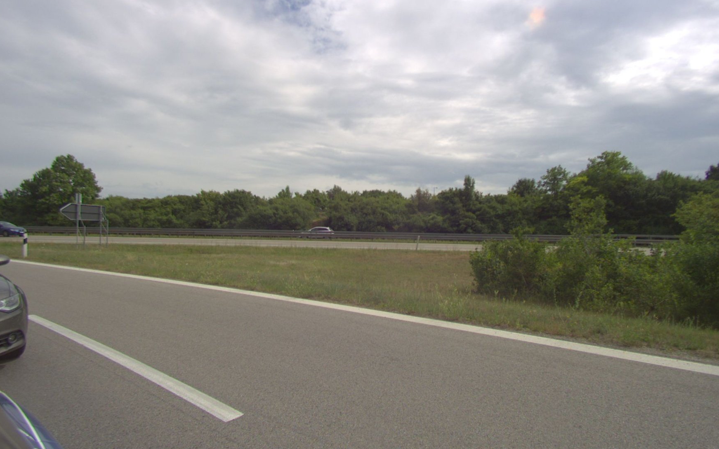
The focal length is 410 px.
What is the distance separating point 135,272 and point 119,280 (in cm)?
154

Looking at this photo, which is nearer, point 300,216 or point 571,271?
point 571,271

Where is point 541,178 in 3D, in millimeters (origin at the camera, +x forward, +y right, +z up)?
(60404, 26653, 6537)

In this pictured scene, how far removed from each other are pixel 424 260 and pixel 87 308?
18605mm

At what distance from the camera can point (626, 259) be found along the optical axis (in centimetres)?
1215

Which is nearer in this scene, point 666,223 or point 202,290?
point 202,290

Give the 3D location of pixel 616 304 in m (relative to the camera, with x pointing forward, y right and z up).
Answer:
(11.35, 7.02, -2.13)

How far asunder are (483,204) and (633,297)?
5004 cm

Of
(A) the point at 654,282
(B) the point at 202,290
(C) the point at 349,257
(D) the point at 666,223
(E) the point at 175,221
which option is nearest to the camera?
(B) the point at 202,290

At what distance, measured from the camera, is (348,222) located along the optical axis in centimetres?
5798

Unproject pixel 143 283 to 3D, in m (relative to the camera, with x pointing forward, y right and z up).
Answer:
(10.71, -5.65, -1.49)

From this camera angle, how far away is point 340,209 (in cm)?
6084

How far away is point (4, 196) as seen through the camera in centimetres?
6681

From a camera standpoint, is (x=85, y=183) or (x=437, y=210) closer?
(x=437, y=210)

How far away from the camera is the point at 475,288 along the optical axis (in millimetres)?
14751

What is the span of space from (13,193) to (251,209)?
42.1m

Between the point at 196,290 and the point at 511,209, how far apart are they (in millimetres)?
54975

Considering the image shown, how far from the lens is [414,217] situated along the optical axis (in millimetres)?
59689

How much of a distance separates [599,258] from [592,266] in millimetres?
329

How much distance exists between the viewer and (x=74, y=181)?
69863mm

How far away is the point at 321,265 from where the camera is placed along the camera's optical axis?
1987cm

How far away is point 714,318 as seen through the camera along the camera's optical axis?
938 centimetres

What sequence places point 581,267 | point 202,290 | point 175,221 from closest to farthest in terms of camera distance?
point 202,290, point 581,267, point 175,221
